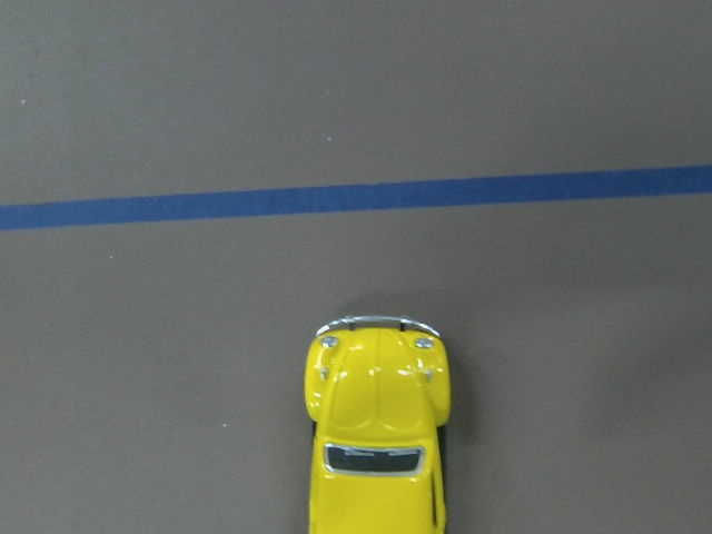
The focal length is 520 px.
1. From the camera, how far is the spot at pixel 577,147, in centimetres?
18.8 centimetres.
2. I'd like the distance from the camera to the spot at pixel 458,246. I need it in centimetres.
18.9 centimetres.
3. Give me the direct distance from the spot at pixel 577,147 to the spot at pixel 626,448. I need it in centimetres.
10.8 centimetres.
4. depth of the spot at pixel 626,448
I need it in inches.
7.1 inches.
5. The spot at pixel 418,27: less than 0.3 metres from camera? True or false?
True.
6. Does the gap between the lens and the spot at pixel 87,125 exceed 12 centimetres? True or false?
True.
